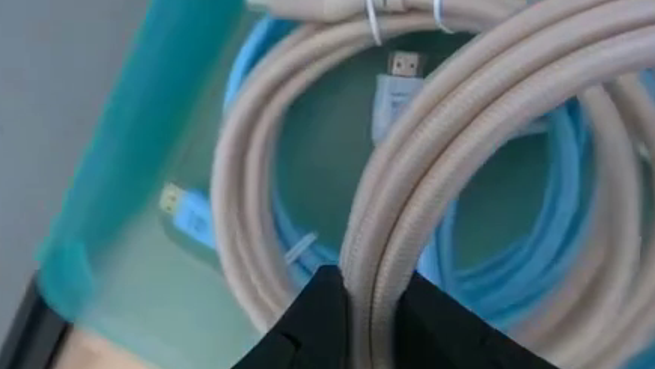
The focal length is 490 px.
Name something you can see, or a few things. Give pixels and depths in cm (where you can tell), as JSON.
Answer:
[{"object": "coiled beige USB cable", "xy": [496, 90]}, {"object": "beige coil", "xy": [393, 245], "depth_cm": 9.4}]

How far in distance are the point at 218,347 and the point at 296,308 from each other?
0.523 ft

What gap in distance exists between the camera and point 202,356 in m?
0.23

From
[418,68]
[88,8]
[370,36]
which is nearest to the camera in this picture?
[370,36]

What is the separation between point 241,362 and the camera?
0.07 meters

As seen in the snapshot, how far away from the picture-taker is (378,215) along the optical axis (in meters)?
0.09

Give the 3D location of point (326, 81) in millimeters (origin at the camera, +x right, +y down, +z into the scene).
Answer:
(-1, -41, 195)

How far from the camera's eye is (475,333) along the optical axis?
0.07m

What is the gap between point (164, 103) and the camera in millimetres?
196

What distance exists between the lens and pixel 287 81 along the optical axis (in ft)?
0.54

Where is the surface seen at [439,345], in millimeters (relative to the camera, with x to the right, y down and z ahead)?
(16, 24, 72)

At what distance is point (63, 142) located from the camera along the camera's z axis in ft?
0.73

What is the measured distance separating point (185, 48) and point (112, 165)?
5.4cm

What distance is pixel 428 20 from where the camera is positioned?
0.489 feet

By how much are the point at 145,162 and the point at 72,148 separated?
0.04 metres

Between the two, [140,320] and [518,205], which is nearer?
[518,205]

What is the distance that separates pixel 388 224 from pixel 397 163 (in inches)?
0.47

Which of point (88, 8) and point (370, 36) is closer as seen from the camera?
point (370, 36)
